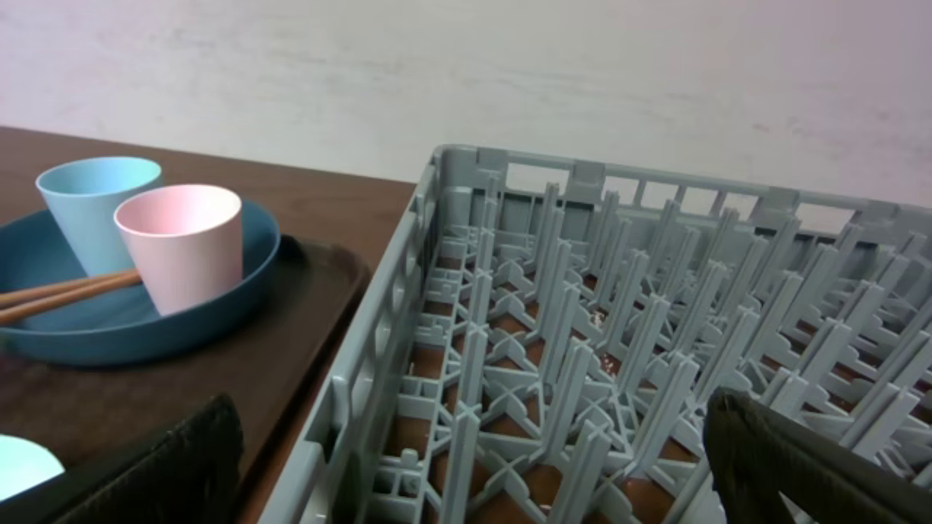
### side-to-side offset of the plate seen at <108, 329> from fingertips
Give it in inches.
8.0 inches left

### In this picture, how far from the camera is the plate seen at <108, 329> (inches)?
about 10.5 inches

